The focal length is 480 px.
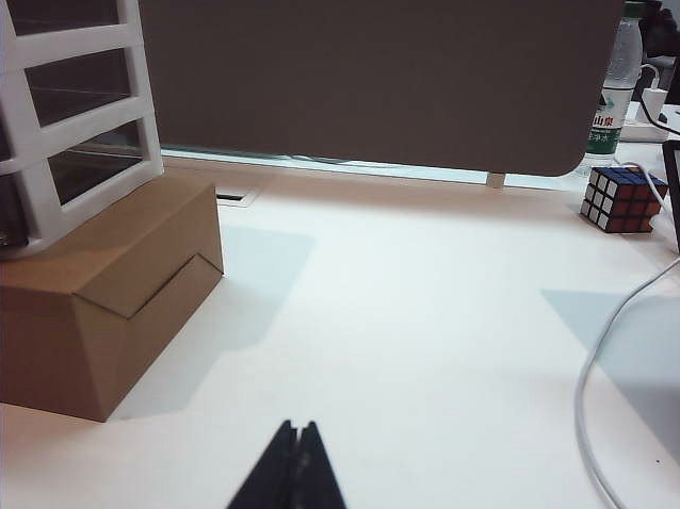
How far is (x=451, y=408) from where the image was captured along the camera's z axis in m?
0.309

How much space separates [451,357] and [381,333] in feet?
0.182

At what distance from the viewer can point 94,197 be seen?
32.9 cm

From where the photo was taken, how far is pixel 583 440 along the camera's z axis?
0.290m

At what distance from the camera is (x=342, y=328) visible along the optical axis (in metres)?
0.377

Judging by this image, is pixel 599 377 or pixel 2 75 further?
pixel 599 377

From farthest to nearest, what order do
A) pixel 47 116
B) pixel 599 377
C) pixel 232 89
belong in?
pixel 232 89, pixel 599 377, pixel 47 116

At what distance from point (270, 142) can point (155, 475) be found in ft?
1.655

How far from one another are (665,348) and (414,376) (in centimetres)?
20.2

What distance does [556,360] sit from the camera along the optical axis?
0.354 m

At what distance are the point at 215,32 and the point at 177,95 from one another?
10.6 cm

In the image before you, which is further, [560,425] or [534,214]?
[534,214]

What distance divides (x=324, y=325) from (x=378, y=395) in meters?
0.083

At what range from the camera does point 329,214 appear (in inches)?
22.28

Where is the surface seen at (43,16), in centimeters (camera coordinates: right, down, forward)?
(-17.4, -14.0, 28.5)

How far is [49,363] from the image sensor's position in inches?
10.64

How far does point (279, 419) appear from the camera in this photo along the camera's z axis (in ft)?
0.975

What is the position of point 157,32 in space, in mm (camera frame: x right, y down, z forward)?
(-238, -289, 636)

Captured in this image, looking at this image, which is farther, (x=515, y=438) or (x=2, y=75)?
(x=515, y=438)

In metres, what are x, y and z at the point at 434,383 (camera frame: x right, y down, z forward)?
(0.064, 0.087, 0.327)

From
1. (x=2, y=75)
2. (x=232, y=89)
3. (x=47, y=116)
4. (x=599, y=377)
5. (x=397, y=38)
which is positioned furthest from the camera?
(x=232, y=89)

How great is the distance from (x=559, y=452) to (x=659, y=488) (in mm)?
53

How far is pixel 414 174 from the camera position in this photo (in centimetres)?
69.6
